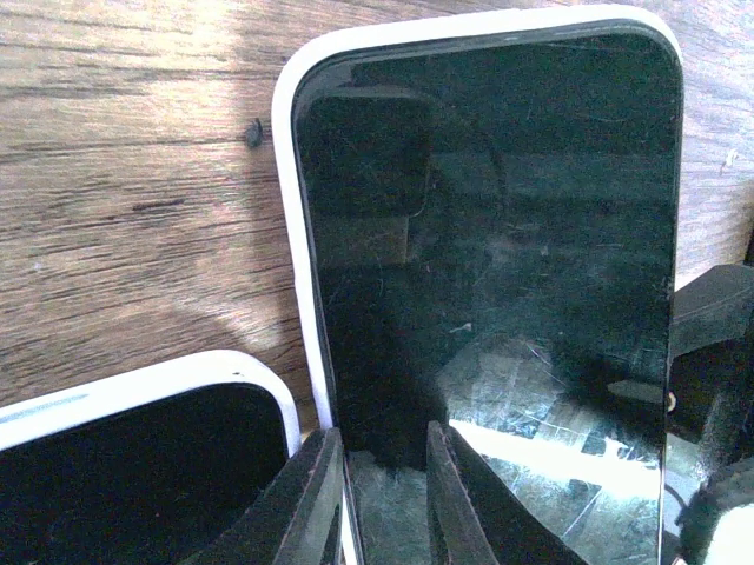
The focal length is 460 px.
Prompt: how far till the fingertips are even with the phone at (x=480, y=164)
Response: About 0.016 m, forward only.

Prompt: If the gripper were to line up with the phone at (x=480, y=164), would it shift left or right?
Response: From what I can see, right.

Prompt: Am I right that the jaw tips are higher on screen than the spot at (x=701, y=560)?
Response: Yes.

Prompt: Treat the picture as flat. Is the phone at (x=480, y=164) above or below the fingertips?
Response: The phone at (x=480, y=164) appears above the fingertips in the picture.

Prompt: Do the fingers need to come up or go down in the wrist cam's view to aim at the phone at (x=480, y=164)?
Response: I'd say up.

